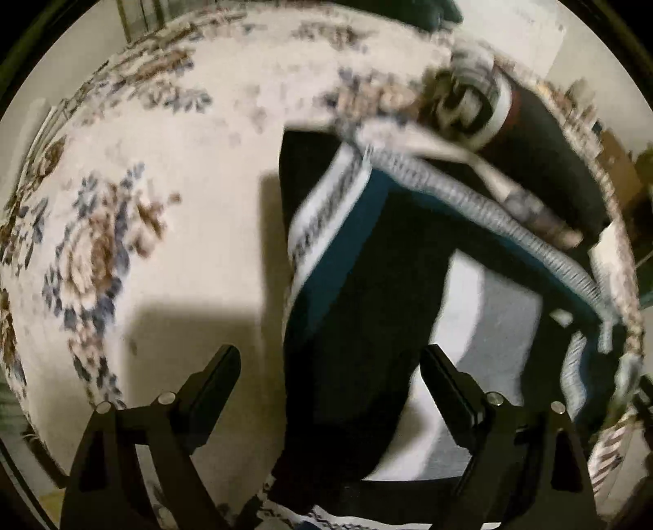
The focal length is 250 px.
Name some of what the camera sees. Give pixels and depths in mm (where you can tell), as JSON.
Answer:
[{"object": "small knitted garment", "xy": [367, 265], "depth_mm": 150}, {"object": "folded black garment", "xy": [543, 155]}, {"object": "floral bedspread", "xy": [143, 204], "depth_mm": 171}]

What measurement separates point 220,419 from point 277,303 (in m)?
0.087

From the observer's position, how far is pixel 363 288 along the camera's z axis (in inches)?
5.72

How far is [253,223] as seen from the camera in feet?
0.561

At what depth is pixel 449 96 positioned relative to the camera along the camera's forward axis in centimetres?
18.1

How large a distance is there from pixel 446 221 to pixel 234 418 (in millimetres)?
200

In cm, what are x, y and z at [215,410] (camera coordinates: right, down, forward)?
(-4.3, 5.1, 7.8)

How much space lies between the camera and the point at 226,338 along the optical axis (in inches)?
5.74

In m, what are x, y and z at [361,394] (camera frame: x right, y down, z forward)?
(0.019, 0.067, 0.130)

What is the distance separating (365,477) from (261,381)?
91mm

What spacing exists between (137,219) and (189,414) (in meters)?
0.186

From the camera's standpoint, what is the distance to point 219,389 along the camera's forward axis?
0.085 meters

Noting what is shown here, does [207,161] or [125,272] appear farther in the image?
[207,161]

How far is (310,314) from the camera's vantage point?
0.136 m

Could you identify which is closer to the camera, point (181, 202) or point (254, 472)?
point (254, 472)

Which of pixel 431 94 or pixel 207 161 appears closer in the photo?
pixel 207 161

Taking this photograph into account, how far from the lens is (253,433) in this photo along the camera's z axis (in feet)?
0.425

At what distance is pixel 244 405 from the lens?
0.442 ft
